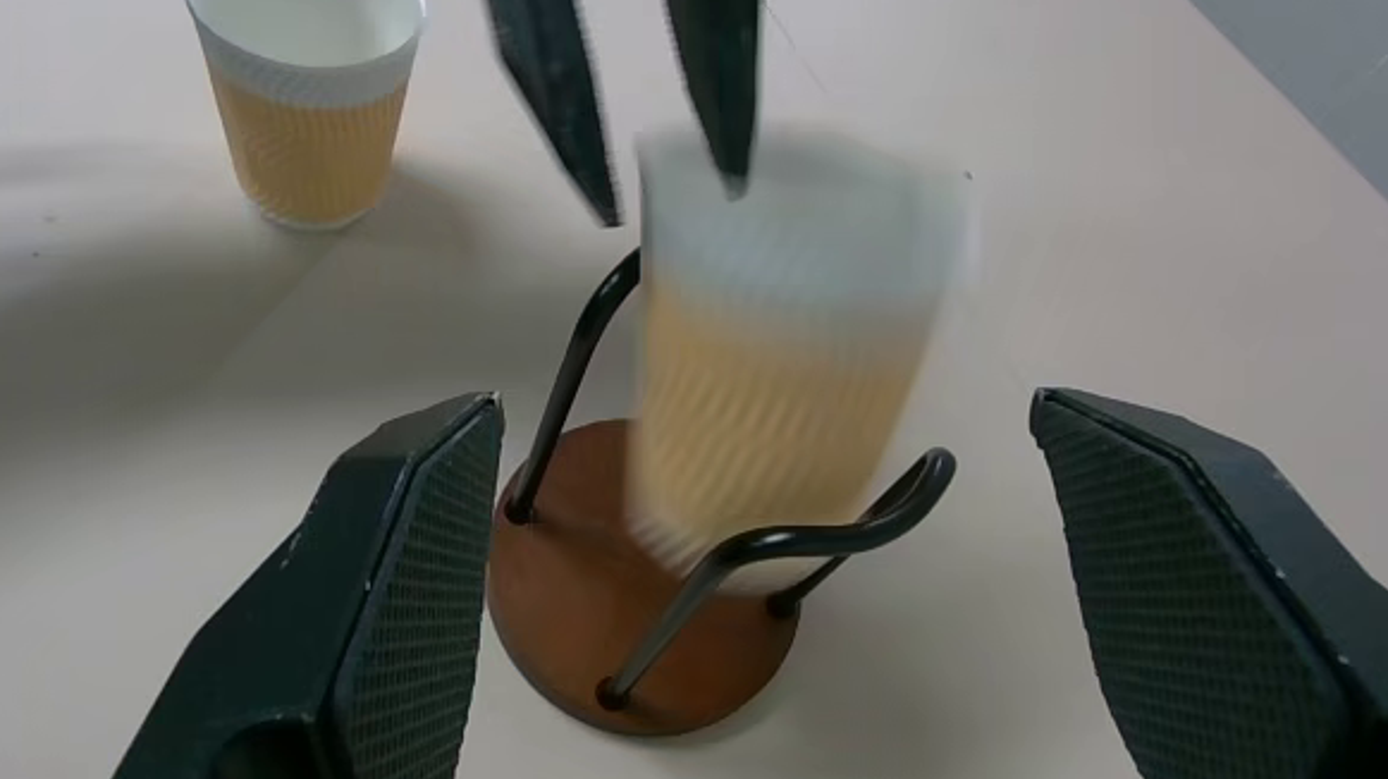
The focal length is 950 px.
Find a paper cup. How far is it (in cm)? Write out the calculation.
Pixel: (306, 17)
Edges: (217, 100), (417, 43)
Size in the image = √((417 − 217)² + (100 − 43)²) = 208 px
True size ≈ 6.7 cm
Depth = focal length × true size ÷ size in the image = 950 × 6.7 ÷ 208 = 30.6 cm
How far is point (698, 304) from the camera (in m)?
0.194
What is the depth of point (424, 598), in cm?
7.5
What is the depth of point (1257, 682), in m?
0.066
